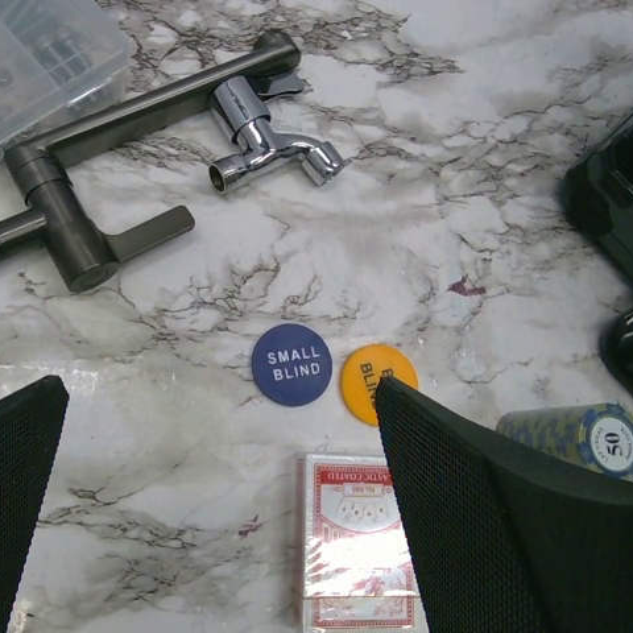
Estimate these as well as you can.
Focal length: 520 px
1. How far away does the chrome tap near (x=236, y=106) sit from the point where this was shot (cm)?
30.6
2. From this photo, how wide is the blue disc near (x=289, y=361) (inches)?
1.8
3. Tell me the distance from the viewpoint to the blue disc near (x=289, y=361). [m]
0.298
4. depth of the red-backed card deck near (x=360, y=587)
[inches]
10.4
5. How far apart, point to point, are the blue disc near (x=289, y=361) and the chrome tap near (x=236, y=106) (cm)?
15.5
